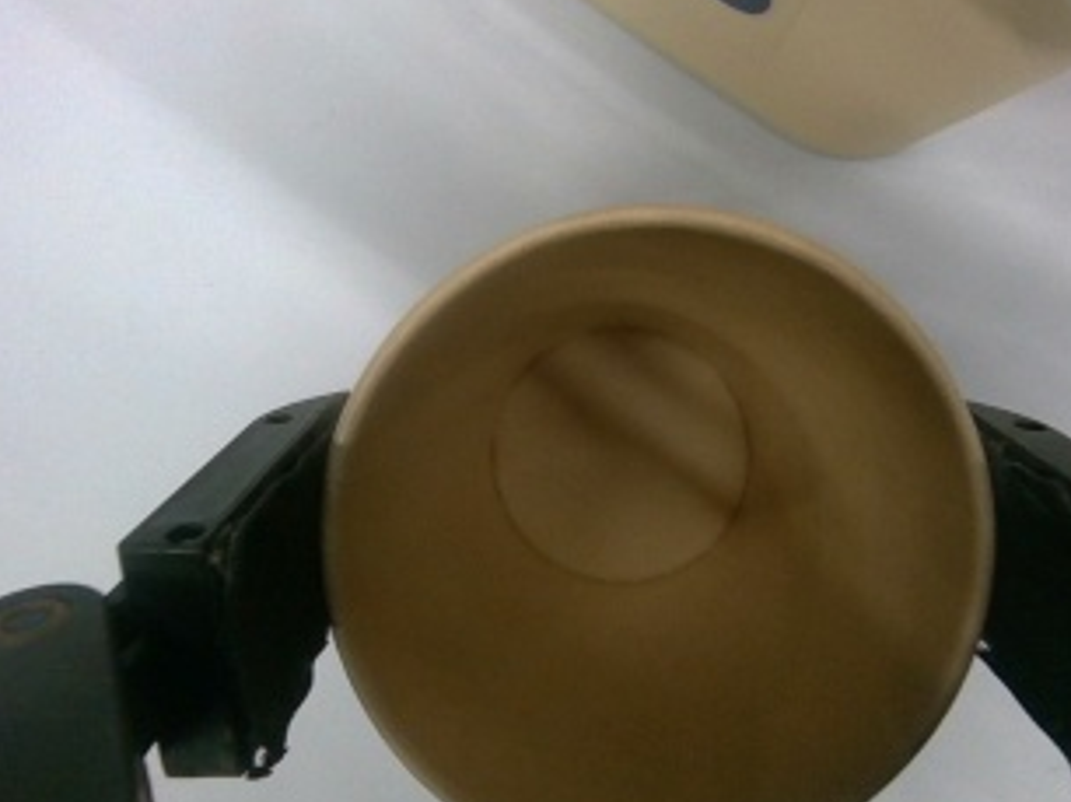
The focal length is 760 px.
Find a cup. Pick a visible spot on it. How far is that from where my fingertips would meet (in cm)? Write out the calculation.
Where the fingertips would meet: at (622, 450), depth: about 11.2 cm
Cup: at (663, 513), depth: about 15.7 cm
Ahead = object depth - fingertip depth = 15.7 - 11.2 = 4.5 cm
Right of the fingertips: about 1.2 cm
Down from the fingertips: about 1.6 cm
Distance = sqrt(ahead^2 + right^2 + down^2) = sqrt(4.5^2 + 1.2^2 + 1.6^2) = 4.9 cm
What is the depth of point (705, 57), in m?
0.145
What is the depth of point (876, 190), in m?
0.159
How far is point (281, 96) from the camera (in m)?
0.161
